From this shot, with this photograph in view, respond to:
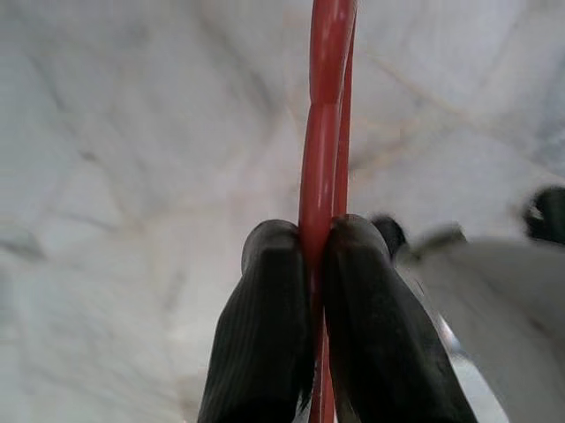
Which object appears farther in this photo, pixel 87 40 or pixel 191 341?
pixel 87 40

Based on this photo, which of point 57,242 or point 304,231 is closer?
point 304,231

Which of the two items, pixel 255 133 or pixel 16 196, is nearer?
pixel 255 133

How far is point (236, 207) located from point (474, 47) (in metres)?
0.489

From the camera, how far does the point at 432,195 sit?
0.600 m

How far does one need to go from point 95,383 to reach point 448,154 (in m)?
0.845

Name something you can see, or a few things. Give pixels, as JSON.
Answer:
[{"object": "red hanger", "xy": [322, 124]}]

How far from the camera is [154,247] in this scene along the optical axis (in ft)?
2.245

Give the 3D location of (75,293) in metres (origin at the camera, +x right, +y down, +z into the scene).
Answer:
(-0.456, 0.182, 0.765)

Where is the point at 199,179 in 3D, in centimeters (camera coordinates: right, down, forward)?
(-16.0, -5.7, 66.2)

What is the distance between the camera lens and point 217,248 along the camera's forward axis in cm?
65.9

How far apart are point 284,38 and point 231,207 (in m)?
0.319

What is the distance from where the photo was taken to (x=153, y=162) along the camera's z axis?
26.97 inches

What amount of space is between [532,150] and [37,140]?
40.15 inches

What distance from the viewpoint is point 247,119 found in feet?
2.125

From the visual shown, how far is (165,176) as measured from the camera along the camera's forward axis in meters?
0.677

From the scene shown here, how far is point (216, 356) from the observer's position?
62 mm

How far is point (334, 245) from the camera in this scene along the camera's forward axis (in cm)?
7.9
